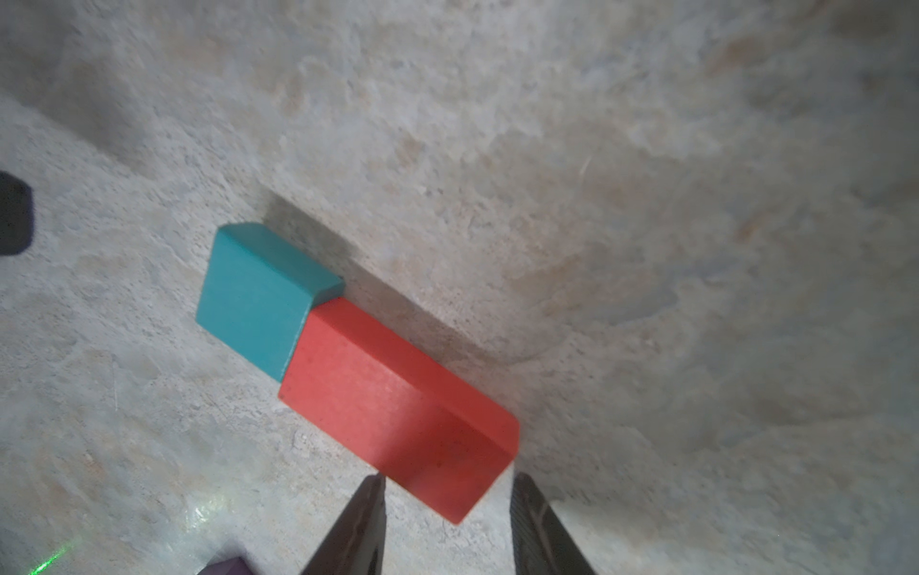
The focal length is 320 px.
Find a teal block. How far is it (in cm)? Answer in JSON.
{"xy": [259, 294], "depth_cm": 8.3}
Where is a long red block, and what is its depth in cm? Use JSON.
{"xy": [398, 398], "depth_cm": 8.1}
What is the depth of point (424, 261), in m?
0.09
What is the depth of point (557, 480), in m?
0.10
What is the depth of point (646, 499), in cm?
9.0
